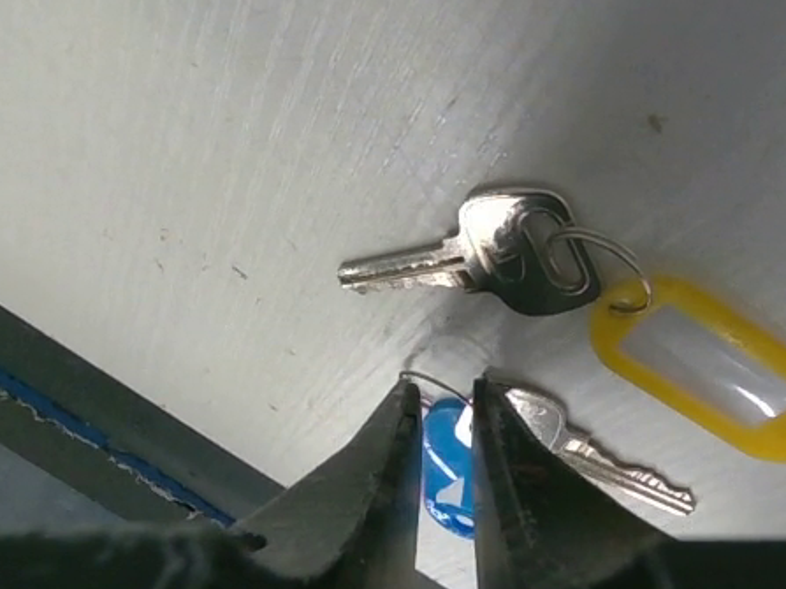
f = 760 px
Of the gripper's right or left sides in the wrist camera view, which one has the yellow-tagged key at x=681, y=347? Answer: right
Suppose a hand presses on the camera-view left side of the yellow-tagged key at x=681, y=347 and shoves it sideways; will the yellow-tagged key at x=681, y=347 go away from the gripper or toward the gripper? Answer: away from the gripper
